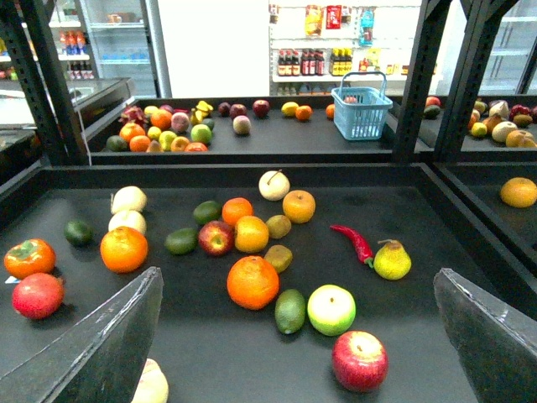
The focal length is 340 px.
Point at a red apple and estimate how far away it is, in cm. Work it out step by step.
Location: (360, 362)
Opposite edges: (332, 361), (388, 361)
Size in pixels = 388 - 332 = 56 px
Physical size ≈ 7.9 cm
Distance = focal length · physical size / size in pixels = 340 · 7.9 / 56 = 48.0 cm
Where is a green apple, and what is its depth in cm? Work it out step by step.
Location: (331, 310)
Opposite edges: (308, 297), (352, 322)
Size in pixels = √((352 - 308)² + (322 - 297)²) = 51 px
Physical size ≈ 8.4 cm
Distance = focal length · physical size / size in pixels = 340 · 8.4 / 51 = 56.0 cm
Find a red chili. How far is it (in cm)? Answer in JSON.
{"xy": [363, 249], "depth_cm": 75.0}
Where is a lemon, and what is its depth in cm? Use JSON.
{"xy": [289, 108], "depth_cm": 181.2}
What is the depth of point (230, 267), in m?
0.727
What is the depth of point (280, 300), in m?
0.599
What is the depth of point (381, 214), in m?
0.913
